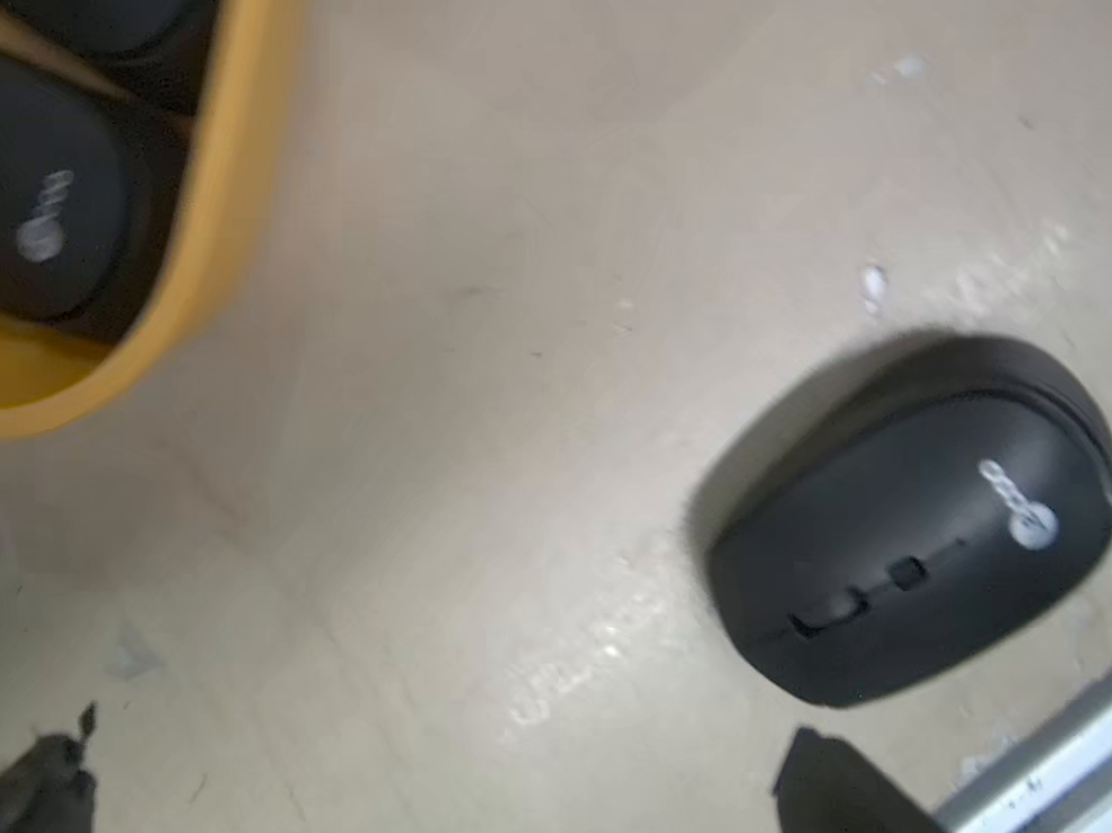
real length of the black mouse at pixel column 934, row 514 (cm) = 10
